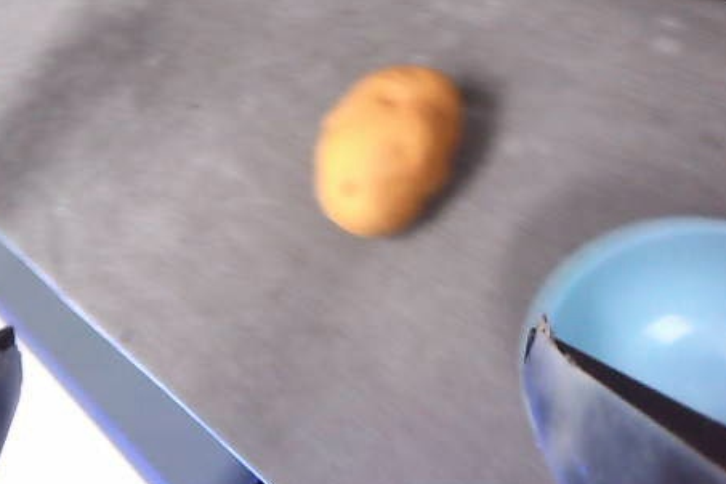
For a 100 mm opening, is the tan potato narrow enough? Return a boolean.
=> true
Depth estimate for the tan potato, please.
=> 353 mm
